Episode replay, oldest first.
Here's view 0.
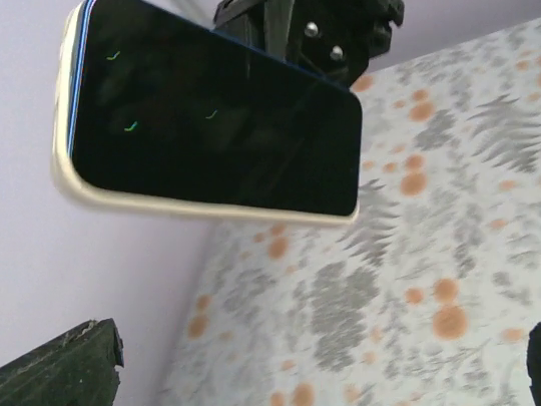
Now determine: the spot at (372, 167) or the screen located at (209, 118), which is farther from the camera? spot at (372, 167)
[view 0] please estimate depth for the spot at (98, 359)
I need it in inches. 3.6
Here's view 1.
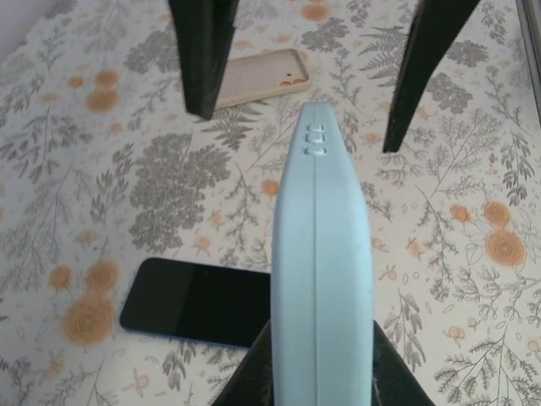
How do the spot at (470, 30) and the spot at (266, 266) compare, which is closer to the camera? spot at (266, 266)
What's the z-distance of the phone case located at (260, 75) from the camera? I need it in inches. 22.2
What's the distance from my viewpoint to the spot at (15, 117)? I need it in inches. 21.7
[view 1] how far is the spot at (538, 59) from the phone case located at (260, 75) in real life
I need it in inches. 15.2
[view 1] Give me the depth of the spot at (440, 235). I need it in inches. 16.9
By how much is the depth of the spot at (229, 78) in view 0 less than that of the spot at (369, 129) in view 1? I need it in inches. 12.9
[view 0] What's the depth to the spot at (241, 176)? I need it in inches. 7.3
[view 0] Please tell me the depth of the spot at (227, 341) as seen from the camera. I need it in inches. 26.3
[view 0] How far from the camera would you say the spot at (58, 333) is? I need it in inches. 23.4
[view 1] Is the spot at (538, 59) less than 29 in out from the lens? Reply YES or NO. YES
